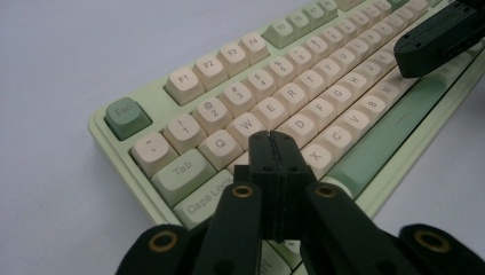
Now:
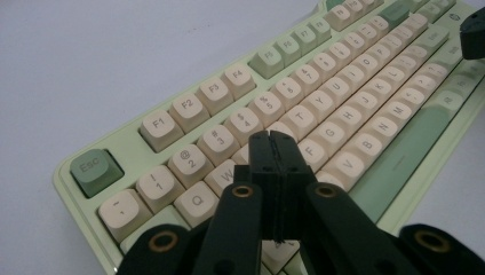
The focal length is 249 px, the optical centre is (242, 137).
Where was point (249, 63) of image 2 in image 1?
[263, 35]
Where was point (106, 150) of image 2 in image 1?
[136, 102]
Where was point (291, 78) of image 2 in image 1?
[302, 47]
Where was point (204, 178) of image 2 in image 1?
[225, 127]
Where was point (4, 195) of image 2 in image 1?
[37, 147]
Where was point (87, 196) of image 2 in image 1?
[120, 139]
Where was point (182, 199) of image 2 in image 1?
[206, 142]
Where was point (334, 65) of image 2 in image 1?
[341, 38]
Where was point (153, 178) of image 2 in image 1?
[180, 123]
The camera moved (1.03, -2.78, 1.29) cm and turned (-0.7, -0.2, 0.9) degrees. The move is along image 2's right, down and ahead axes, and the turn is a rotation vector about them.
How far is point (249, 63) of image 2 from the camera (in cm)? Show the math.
Same point in image 1: (263, 35)
Lens distortion: small
Without the rotation = (263, 35) rotated by (0.7, 0.2, -0.9) degrees = (262, 31)
Parallax in y = 31 - 63 = -32 px
Pixels from centre = 31 - 137 = -106 px
Depth = (focal length × move down - pixels from centre × move ahead) / parallax = (249 × (-2.78) - (-106) × 1.29) / (-32) = (-692.22 - (-136.74)) / (-32) = -555.48 / (-32) = 17.4 cm
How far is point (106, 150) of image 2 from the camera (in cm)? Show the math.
Same point in image 1: (136, 102)
Lens distortion: small
Without the rotation = (136, 102) rotated by (0.7, 0.2, -0.9) degrees = (136, 101)
Parallax in y = 101 - 150 = -49 px
Pixels from centre = 101 - 137 = -36 px
Depth = (focal length × move down - pixels from centre × move ahead) / parallax = (249 × (-2.78) - (-36) × 1.29) / (-49) = (-692.22 - (-46.44)) / (-49) = -645.78 / (-49) = 13.2 cm
